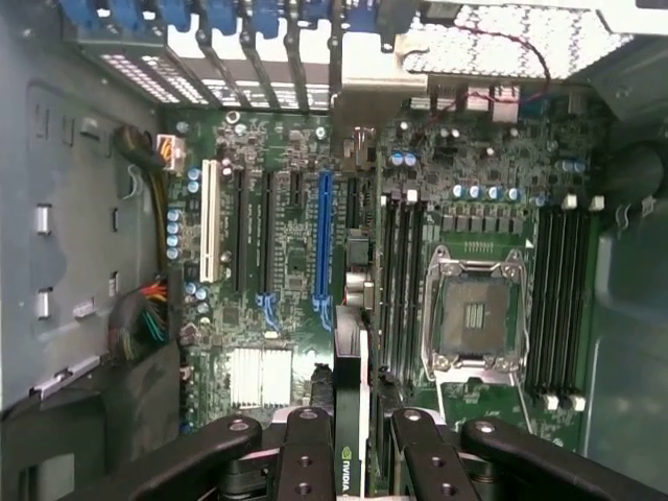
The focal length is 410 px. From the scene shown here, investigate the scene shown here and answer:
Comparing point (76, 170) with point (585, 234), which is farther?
point (585, 234)

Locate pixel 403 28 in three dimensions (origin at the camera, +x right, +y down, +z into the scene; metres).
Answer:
(0.033, -0.107, 0.192)

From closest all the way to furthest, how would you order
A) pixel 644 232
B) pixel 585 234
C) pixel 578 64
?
pixel 578 64 < pixel 644 232 < pixel 585 234

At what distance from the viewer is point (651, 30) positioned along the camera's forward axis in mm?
164

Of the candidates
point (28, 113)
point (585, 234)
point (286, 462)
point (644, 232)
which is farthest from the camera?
point (585, 234)

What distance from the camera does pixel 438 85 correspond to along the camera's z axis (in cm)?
27.8

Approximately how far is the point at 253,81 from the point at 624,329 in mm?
289

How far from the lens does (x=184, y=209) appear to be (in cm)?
29.8

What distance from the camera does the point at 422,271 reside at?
1.001 feet

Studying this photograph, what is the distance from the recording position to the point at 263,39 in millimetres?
185

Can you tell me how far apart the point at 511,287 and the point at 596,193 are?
92 millimetres

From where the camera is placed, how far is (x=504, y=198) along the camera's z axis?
302mm

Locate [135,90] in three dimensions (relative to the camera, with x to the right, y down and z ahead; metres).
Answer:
(-0.123, -0.103, 0.254)

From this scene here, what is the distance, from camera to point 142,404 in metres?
0.23

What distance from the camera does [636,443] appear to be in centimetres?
26.1

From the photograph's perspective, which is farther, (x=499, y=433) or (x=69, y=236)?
(x=69, y=236)

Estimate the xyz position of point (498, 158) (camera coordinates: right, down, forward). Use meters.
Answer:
(0.121, -0.071, 0.300)

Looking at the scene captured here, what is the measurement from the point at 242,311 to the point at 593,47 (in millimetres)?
269

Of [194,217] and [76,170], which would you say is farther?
[194,217]

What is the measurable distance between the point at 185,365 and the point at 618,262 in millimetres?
322

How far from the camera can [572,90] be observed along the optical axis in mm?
271

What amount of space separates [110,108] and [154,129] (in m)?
0.06
